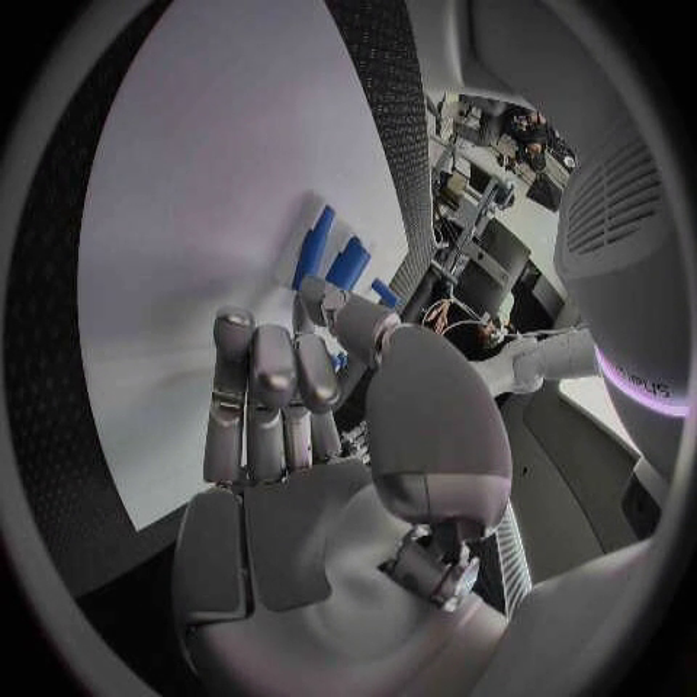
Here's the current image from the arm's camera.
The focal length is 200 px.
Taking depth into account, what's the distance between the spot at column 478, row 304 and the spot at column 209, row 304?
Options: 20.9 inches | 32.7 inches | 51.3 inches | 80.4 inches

51.3 inches

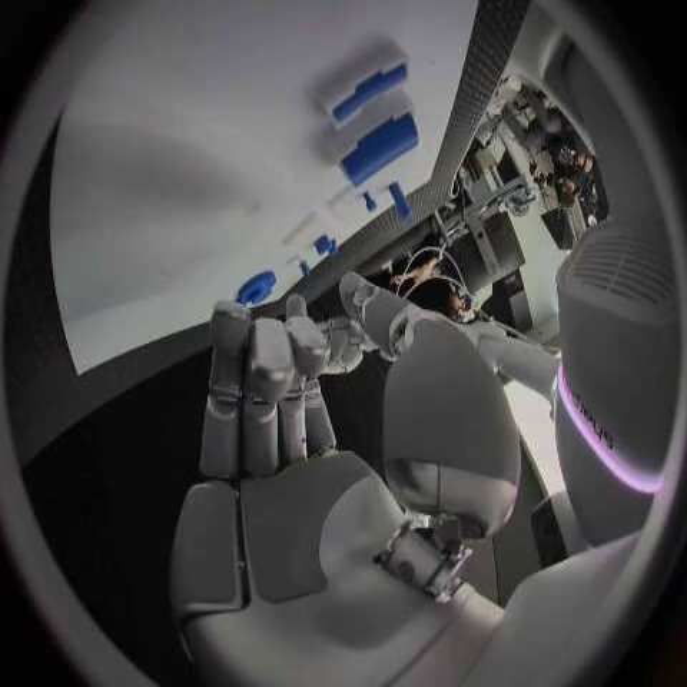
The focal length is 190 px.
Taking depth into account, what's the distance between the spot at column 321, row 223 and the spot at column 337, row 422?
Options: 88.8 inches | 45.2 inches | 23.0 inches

45.2 inches

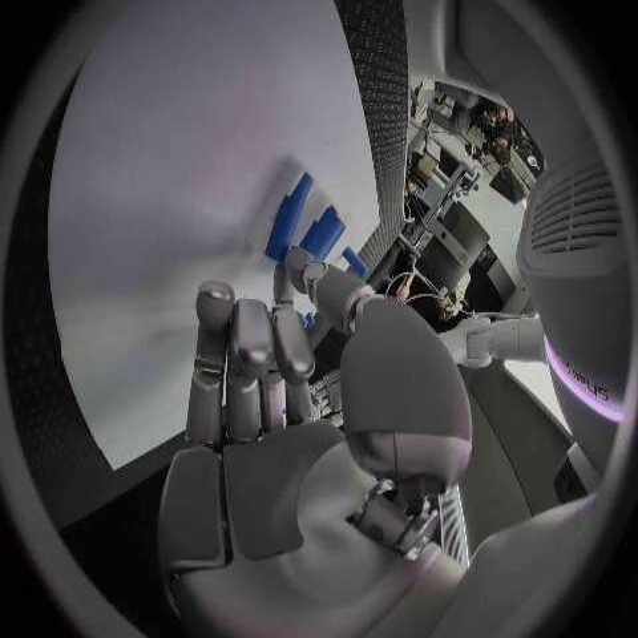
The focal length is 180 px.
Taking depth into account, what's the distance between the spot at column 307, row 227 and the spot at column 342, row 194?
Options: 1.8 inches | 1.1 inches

1.8 inches

